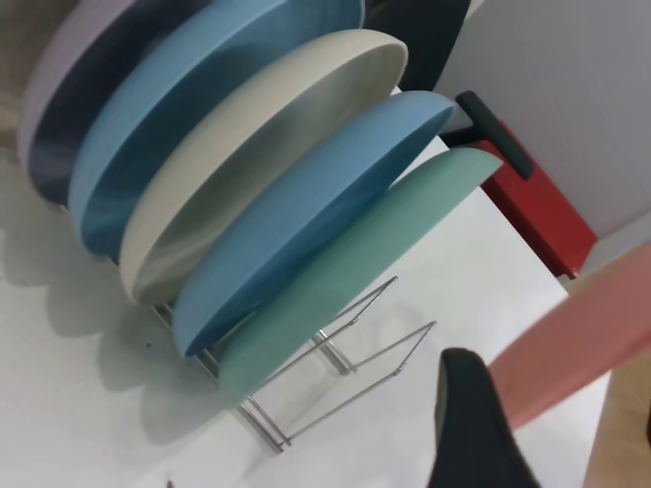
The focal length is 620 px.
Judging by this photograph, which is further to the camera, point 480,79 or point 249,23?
point 480,79

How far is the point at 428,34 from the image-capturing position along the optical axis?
1253 mm

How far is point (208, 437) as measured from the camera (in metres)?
0.373

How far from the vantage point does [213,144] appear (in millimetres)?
264

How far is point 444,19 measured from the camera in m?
1.244

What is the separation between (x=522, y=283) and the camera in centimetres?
72.7

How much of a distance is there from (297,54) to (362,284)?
107mm

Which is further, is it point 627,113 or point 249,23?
point 627,113

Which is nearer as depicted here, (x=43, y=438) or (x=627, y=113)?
(x=43, y=438)

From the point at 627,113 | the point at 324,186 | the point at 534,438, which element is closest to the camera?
the point at 324,186

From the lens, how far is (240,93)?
0.893ft

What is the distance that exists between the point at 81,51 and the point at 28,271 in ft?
0.461

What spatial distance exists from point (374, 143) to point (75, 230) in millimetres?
157

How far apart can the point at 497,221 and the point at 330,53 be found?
525 mm

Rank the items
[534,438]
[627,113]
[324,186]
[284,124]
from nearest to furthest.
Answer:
[324,186] < [284,124] < [534,438] < [627,113]

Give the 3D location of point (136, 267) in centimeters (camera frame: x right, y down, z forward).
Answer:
(-9.2, 0.8, 29.5)

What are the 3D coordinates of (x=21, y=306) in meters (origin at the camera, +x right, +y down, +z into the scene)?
(-0.168, 0.030, 0.340)

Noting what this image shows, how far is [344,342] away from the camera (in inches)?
19.36

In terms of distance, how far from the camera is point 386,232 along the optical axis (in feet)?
0.895

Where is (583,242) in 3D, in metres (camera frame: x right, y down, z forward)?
(0.697, -0.022, 1.742)

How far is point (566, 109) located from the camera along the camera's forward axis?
5.751 feet

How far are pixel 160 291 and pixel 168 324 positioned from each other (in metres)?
0.028

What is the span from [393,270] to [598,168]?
1.405 meters
